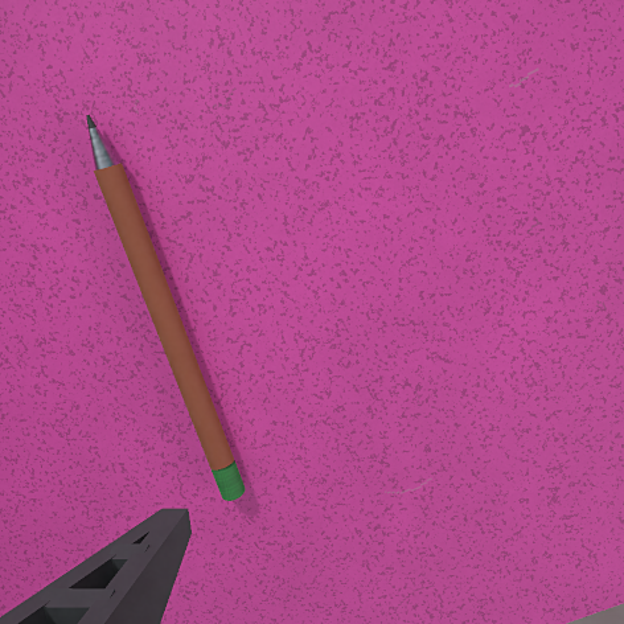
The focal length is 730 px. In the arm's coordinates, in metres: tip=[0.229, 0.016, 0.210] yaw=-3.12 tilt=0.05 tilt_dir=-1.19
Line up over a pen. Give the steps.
Pen: at (164, 313)
Going straight down, the gripper lands at: (474, 290)
Gap right in the image ~ -0.096 m
Gap up in the image ~ -0.006 m
Image right, in the arm's axes = (cos(yaw), sin(yaw)) = (cos(-3.12), sin(-3.12)) = (-1.000, -0.022)
Image up, in the arm's axes = (-sin(yaw), cos(yaw)) = (0.022, -1.000)
Move = gap right * image right + gap up * image up = -0.096 * (-1.000, -0.022) + (-0.006) * (0.022, -1.000) = (0.096, 0.008) m
Target = tip + move = (0.229, 0.016) + (0.096, 0.008) = (0.325, 0.024) m
Distance to move = sqrt(0.096**2 + 0.008**2) = 0.096 m
Already lined up (within 0.02 m)? 0.096 >= 0.02, so no
